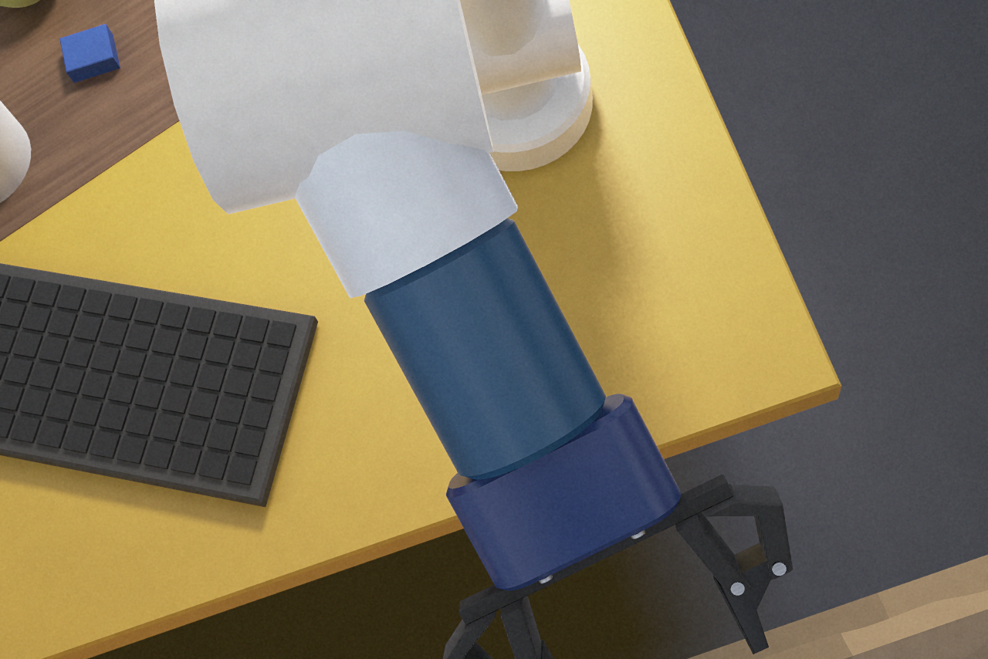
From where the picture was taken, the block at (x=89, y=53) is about 1.06 m away.
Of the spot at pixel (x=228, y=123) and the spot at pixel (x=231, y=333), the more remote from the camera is the spot at pixel (x=231, y=333).
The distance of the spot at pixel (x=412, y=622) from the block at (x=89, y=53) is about 0.82 m.
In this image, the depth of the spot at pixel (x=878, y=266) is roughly 1.74 m.
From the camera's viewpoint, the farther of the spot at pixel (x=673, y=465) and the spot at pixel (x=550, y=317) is the spot at pixel (x=673, y=465).
